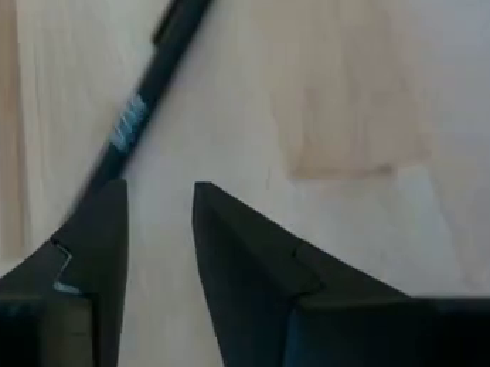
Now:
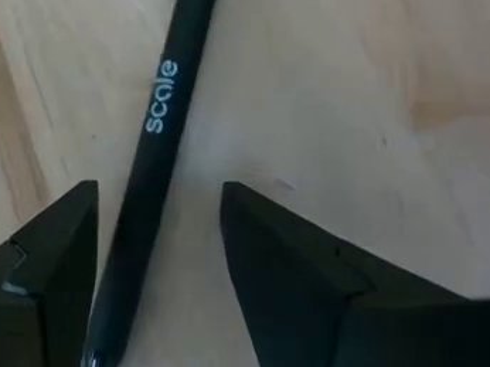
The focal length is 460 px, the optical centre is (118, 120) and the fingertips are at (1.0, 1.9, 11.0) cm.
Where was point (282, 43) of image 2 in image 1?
[217, 99]
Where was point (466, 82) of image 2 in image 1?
[336, 156]
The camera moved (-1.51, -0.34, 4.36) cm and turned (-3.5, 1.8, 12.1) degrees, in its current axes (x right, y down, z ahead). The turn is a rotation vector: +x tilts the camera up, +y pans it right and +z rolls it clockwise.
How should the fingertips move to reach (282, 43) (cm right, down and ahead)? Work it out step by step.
Same point in image 1: (217, 99)
Lens distortion: small
Without the rotation = (217, 99) rotated by (3.5, -1.8, -12.1) degrees = (193, 52)
Shift in x = 193 − 282 = -89 px
Pixels from centre = 193 − 118 = 75 px
Depth = (focal length × move right − pixels from centre × move ahead) ÷ shift = (460 × (-1.51) − 75 × 4.36) ÷ (-89) = (-694.6 − 327) ÷ (-89) = -1021.6 ÷ (-89) = 11.5 cm
Right of the camera = (x − centre x) × depth ÷ focal length = (282 − 118) × 11.5 ÷ 460 = 4.1 cm
Down from the camera = (y − centre y) × depth ÷ focal length = (43 − 120) × 11.5 ÷ 460 = -1.9 cm
From the fingertips = (right, down, depth) − fingertips = (4.1, -1.9, 11.5) − (1.0, 1.9, 11.0) = (3.1, -3.8, 0.5) cm
Would the fingertips close on that exact spot? no
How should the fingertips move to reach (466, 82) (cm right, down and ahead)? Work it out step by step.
Same point in image 1: (336, 156)
Lens distortion: small
Without the rotation = (336, 156) rotated by (3.5, -1.8, -12.1) degrees = (318, 83)
Shift in x = 318 − 466 = -148 px
Pixels from centre = 318 − 118 = 200 px
Depth = (focal length × move right − pixels from centre × move ahead) ÷ shift = (460 × (-1.51) − 200 × 4.36) ÷ (-148) = (-694.6 − 872) ÷ (-148) = -1566.6 ÷ (-148) = 10.6 cm
Right of the camera = (x − centre x) × depth ÷ focal length = (466 − 118) × 10.6 ÷ 460 = 8.0 cm
Down from the camera = (y − centre y) × depth ÷ focal length = (82 − 120) × 10.6 ÷ 460 = -0.9 cm
From the fingertips = (right, down, depth) − fingertips = (8.0, -0.9, 10.6) − (1.0, 1.9, 11.0) = (7.0, -2.8, -0.4) cm
Would the fingertips close on that exact spot? no
